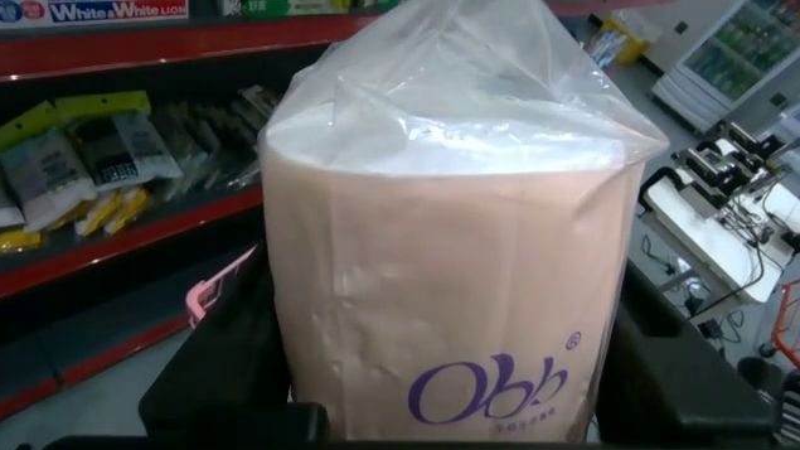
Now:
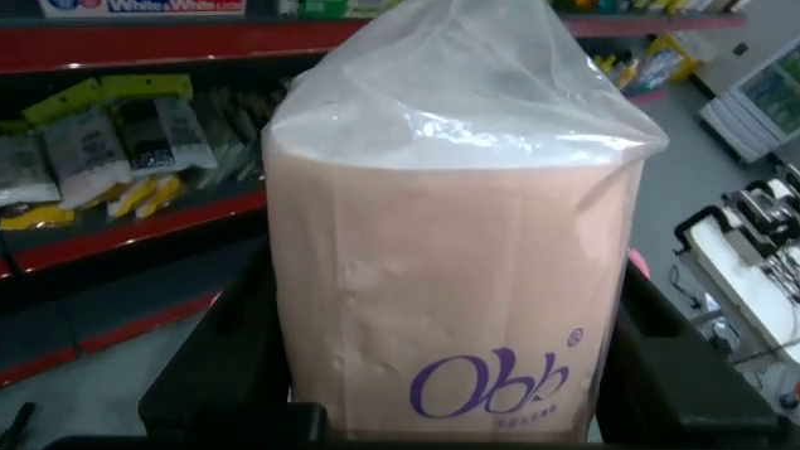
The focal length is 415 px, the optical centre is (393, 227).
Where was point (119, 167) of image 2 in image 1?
[82, 184]
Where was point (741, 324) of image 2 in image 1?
[704, 273]
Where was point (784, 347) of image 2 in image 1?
[744, 288]
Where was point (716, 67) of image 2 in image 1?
[661, 46]
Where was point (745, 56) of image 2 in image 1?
[685, 33]
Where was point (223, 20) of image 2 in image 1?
[169, 24]
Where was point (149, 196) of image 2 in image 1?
[116, 211]
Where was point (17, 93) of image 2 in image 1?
out of view
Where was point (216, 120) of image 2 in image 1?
[176, 132]
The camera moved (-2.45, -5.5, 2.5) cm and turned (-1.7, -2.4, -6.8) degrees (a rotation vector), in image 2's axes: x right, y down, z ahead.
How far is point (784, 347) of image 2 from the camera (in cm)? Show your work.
Match in image 1: (744, 288)
Lens distortion: small
Corrected for the turn = (744, 288) rotated by (1.7, 2.4, 6.8) degrees = (763, 321)
Disparity in y = 321 - 347 = -26 px
Pixels from centre = 321 - 227 = 94 px
Depth = (focal length * move down - pixels from centre * move ahead) / disparity = (415 * (-5.5) - 94 * 2.5) / (-26) = (-2282.5 - 235) / (-26) = -2517.5 / (-26) = 96.8 cm
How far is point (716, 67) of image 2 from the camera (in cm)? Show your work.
Match in image 1: (661, 46)
Lens distortion: small
Corrected for the turn = (661, 46) rotated by (1.7, 2.4, 6.8) degrees = (711, 61)
Disparity in y = 61 - 67 = -6 px, too small to triangulate
Estimated depth ~ 335.7 cm
